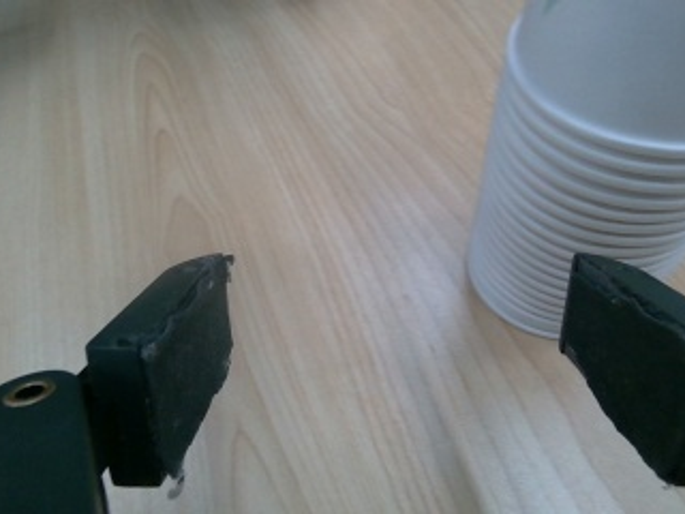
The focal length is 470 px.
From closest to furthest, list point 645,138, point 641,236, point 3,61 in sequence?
1. point 645,138
2. point 641,236
3. point 3,61

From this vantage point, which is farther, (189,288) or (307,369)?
(307,369)

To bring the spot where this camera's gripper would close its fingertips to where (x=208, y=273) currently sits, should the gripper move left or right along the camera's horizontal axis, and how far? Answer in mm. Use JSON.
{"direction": "left", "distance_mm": 38}

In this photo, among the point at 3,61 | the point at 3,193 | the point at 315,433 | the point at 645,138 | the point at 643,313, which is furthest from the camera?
the point at 3,61

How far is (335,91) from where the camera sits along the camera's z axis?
0.280 meters

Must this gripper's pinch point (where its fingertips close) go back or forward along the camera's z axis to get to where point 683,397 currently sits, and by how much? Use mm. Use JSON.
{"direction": "back", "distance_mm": 48}

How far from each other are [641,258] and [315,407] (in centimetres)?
12.1

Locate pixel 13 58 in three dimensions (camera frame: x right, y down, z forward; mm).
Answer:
(-237, -143, 342)

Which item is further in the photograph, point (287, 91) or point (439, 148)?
point (287, 91)

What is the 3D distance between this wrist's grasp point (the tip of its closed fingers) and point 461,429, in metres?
0.083

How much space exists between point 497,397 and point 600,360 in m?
0.095

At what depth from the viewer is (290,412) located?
17.7 cm

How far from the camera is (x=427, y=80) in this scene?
0.906ft

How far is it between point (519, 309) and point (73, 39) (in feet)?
1.200

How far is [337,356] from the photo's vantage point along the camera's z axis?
0.613ft

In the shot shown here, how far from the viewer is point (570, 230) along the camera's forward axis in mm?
129

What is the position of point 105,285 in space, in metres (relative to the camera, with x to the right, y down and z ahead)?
(-0.110, 0.013, 0.220)

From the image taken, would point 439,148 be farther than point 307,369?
Yes

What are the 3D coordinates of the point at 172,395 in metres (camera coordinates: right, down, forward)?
(-0.026, 0.021, 0.072)

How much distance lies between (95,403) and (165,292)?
2.1cm

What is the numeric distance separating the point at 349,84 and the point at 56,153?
0.586 ft

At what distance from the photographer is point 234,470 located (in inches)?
6.61

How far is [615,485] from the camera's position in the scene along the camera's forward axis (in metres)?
0.149

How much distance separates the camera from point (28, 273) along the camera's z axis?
0.756 feet

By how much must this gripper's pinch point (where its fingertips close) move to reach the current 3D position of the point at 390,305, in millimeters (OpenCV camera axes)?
(8, 14, 85)

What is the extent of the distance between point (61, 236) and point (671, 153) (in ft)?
0.849

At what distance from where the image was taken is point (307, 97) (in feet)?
0.918
